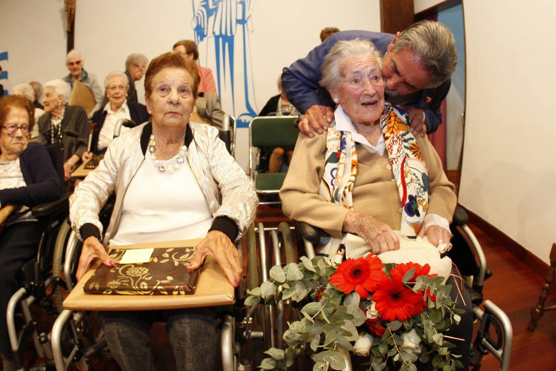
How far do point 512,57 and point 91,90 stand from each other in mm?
4555

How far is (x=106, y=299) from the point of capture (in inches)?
45.0

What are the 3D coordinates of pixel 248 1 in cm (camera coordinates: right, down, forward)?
(-38, -236, 494)

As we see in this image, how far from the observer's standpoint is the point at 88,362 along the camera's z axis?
68.9 inches

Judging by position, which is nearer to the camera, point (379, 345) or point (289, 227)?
point (379, 345)

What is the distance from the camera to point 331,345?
3.63 feet

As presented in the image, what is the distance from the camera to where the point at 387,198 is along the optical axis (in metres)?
1.65

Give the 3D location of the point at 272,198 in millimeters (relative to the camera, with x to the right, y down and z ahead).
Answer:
(-66, 138, 4242)

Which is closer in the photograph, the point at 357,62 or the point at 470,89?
the point at 357,62

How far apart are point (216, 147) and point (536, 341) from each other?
1.92 meters

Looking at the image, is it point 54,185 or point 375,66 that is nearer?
point 375,66

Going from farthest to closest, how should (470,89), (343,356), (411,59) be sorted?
(470,89), (411,59), (343,356)

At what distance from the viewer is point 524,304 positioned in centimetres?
232

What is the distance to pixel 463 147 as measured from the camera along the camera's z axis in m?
3.64

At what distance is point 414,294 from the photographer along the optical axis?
1134 mm

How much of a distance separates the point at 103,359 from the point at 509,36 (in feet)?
11.1

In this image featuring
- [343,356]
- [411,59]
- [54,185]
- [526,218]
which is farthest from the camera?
[526,218]

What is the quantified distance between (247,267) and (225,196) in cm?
30

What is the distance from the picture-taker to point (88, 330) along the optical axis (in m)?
1.93

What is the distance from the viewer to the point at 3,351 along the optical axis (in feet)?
5.51

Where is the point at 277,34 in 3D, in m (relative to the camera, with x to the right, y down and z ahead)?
(-0.01, -1.97, 5.04)

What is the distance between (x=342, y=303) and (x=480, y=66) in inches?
114

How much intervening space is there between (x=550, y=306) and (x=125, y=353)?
6.93ft
